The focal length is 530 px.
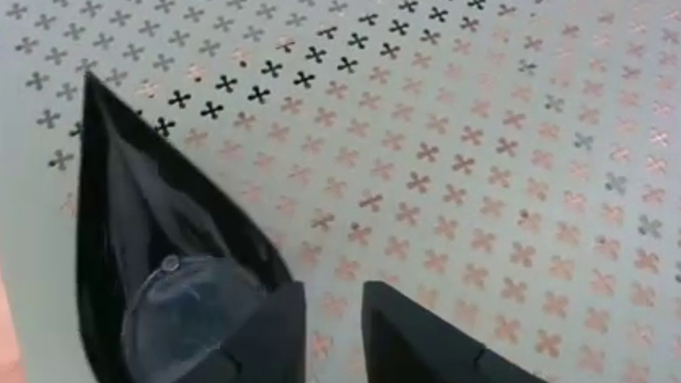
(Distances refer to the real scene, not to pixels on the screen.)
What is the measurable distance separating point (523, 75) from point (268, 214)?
0.100m

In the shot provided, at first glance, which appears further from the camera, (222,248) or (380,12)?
(380,12)

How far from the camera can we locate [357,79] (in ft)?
0.580

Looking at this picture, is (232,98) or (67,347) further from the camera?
(232,98)

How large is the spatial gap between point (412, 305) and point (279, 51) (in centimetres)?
11.3

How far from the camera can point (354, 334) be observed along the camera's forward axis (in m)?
0.137

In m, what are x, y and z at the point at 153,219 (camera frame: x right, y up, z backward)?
(-0.053, -0.008, -0.145)

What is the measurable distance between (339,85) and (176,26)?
0.060 meters

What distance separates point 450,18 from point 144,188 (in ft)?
0.397

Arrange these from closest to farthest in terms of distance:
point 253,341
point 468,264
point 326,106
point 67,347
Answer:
point 253,341 < point 67,347 < point 468,264 < point 326,106

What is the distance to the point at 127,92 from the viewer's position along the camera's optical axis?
0.164 metres

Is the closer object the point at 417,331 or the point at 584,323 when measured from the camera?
the point at 417,331

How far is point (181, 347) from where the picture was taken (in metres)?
0.130

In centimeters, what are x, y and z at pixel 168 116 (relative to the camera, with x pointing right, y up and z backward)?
(-5.4, 2.3, -16.2)

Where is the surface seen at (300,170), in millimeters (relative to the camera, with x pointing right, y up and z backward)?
(-12, 6, -159)

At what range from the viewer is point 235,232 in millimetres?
147

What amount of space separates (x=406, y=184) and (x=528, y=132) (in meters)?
0.045

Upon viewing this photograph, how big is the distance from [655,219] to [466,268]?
0.061m

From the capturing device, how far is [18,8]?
17.3cm

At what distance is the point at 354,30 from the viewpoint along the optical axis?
0.186m

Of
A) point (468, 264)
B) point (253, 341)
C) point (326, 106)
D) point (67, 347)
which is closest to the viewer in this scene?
point (253, 341)

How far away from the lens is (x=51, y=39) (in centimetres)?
17.0

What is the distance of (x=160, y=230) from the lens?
14.4 cm
